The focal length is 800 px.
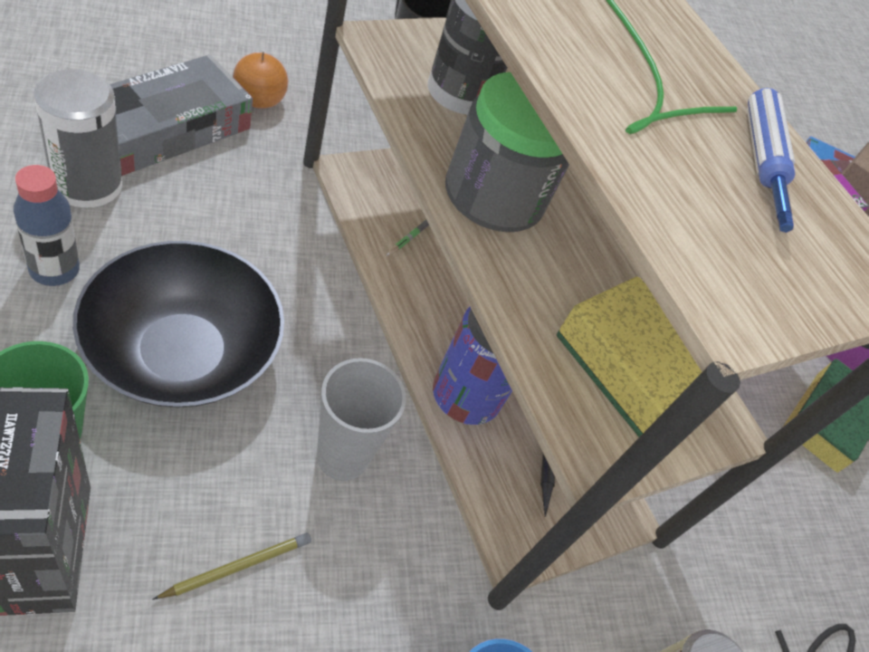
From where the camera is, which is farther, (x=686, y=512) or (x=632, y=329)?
(x=686, y=512)

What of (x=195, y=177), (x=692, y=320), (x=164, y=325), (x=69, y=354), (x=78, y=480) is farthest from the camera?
(x=195, y=177)

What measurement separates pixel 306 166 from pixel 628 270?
408 millimetres

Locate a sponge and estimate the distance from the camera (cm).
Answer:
[629,351], 56.6 cm

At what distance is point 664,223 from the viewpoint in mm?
443

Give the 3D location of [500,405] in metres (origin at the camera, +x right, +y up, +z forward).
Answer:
(0.059, -0.072, 0.728)

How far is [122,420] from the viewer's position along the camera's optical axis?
681mm

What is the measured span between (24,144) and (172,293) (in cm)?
24.6

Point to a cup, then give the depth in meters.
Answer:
(359, 407), 0.689 meters

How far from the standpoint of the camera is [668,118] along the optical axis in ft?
1.639

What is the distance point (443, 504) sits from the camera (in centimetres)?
70.9

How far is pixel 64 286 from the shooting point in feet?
2.432

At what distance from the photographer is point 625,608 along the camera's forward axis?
0.695m

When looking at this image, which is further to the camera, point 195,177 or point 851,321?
point 195,177

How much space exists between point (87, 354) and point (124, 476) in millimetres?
105

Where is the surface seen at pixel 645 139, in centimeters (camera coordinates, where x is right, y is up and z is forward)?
(12.7, 11.2, 48.3)

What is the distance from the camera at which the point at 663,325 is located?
1.930 ft

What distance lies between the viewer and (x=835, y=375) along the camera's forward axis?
2.864 ft

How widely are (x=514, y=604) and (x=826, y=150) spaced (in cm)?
82.1
